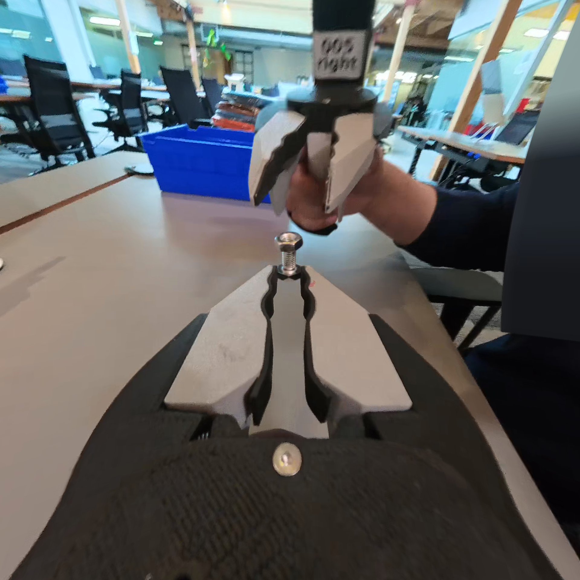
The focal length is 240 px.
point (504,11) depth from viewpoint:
2.81 m
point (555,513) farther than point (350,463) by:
0.13 m
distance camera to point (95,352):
0.21 m
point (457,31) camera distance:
4.88 m
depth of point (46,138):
2.10 m
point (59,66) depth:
2.06 m
